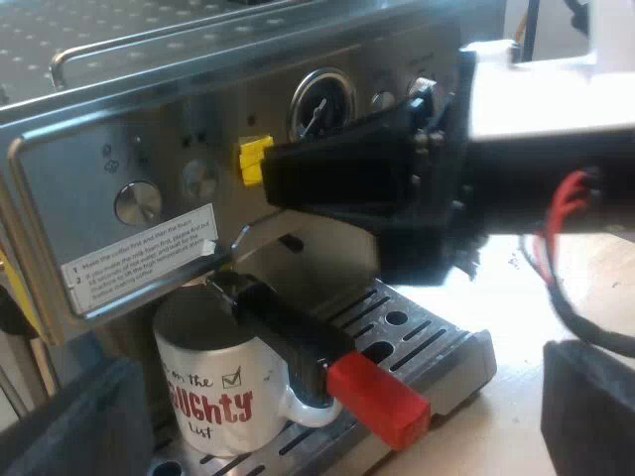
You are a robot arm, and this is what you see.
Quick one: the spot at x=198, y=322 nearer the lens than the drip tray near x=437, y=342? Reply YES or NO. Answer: YES
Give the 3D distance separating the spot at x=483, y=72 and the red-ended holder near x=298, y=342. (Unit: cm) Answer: 14.7 centimetres
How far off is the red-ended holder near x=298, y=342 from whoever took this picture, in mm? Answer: 287 millimetres
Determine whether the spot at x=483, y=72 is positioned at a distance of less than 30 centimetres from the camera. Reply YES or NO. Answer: YES
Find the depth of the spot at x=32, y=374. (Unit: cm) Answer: 37.2 centimetres
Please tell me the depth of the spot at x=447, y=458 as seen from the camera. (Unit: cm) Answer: 46.2 centimetres
